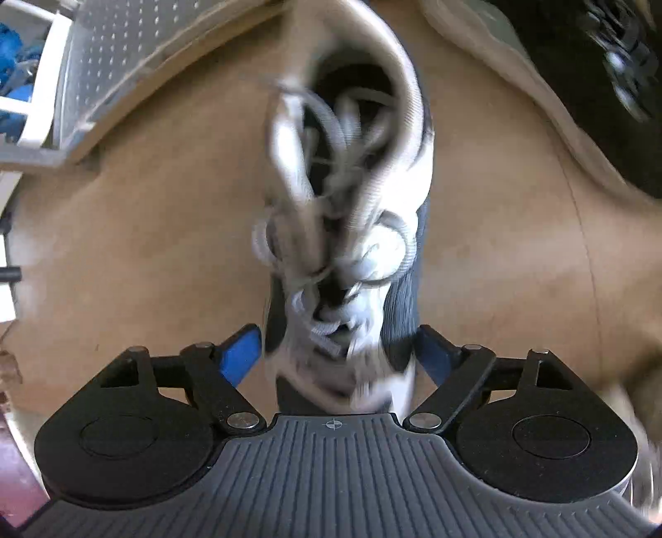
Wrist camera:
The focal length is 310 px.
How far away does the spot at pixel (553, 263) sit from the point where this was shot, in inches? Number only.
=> 6.5
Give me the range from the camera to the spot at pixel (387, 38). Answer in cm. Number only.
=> 8.5
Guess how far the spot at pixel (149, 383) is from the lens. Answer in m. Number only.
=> 0.068
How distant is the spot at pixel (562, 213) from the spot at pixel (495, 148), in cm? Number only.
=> 6.2
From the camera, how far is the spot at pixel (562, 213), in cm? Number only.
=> 16.1
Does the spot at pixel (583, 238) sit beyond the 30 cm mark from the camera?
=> no
